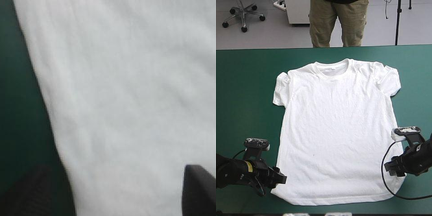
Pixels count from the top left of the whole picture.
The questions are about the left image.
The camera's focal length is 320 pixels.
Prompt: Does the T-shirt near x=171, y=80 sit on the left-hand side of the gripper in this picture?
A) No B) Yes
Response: A) No

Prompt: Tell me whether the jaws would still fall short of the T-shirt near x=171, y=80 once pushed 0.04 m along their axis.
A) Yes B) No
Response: A) Yes

